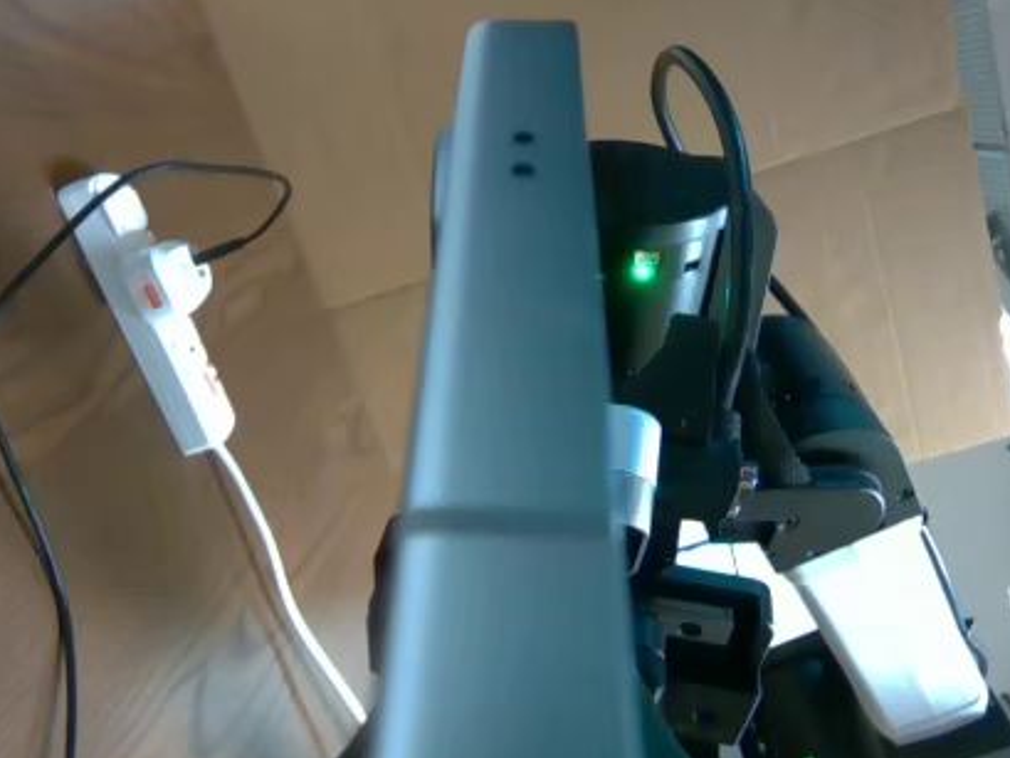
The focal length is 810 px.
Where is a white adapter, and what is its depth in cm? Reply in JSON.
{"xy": [154, 285], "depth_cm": 53.4}
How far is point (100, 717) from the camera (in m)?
0.430
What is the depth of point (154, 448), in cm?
55.8
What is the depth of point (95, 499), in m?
0.481
